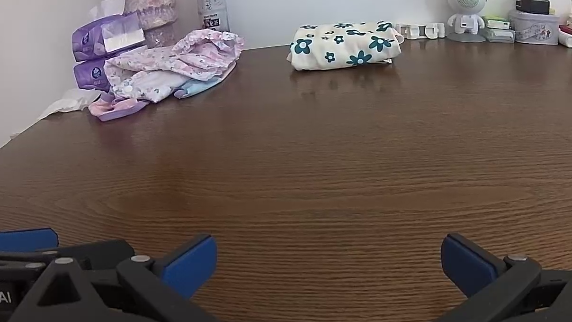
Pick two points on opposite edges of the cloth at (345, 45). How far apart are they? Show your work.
Actual size ≈ 16.4 cm
Edges: (290, 49), (402, 41)
Size in the image = √((402 − 290)² + (49 − 41)²) = 112 px
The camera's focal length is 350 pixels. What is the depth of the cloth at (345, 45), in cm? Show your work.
Depth = focal length × actual size / size in the image = 350 × 16.4 / 112 = 51.2 cm
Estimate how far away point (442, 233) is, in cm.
19.0
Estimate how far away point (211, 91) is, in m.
0.487
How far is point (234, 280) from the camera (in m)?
0.173
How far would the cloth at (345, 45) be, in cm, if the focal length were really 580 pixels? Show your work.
Depth = focal length × actual size / size in the image = 580 × 16.4 / 112 = 84.9 cm
